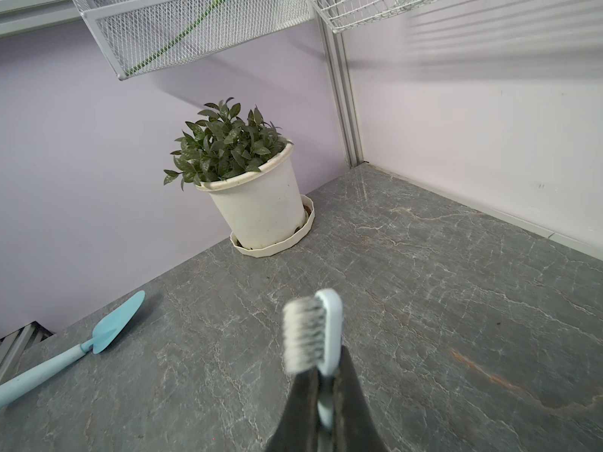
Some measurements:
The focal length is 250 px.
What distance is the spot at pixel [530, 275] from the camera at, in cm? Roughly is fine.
26 cm
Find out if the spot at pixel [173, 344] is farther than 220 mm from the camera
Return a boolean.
true
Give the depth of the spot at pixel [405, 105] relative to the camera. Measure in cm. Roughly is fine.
43 cm
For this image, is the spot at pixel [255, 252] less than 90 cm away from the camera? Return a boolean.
true
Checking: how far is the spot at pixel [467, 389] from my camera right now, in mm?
209 mm
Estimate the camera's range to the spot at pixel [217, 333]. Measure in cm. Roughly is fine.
35 cm
